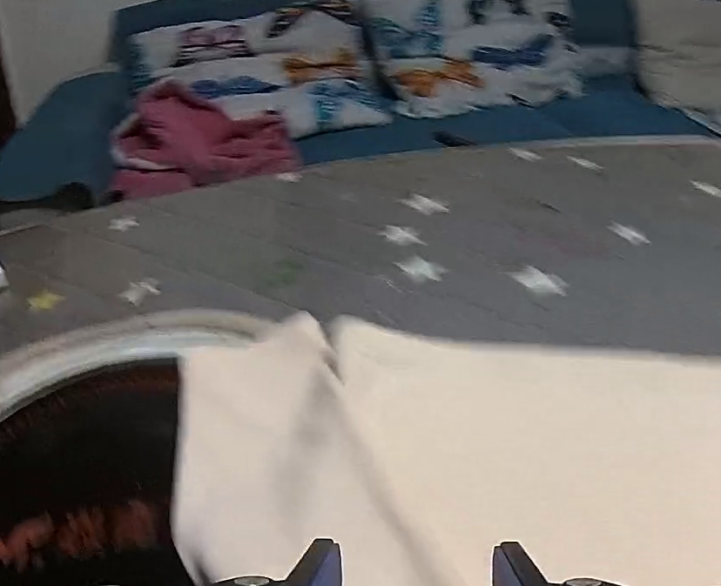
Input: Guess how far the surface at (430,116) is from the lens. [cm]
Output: ~163.5cm
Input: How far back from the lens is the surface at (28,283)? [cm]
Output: ~42.9cm
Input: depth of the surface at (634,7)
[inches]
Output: ~72.2in
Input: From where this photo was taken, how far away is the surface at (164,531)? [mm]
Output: ~250mm
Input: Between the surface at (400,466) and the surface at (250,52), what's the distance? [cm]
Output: ~155.6cm
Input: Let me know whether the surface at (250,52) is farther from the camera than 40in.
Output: Yes
